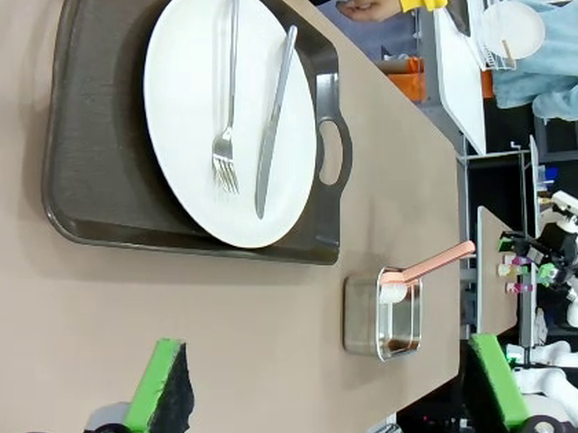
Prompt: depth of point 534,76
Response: 182.9 cm

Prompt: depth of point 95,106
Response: 34.6 cm

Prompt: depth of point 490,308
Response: 213.4 cm

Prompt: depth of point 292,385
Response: 54.7 cm

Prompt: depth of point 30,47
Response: 29.9 cm

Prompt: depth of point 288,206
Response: 52.7 cm

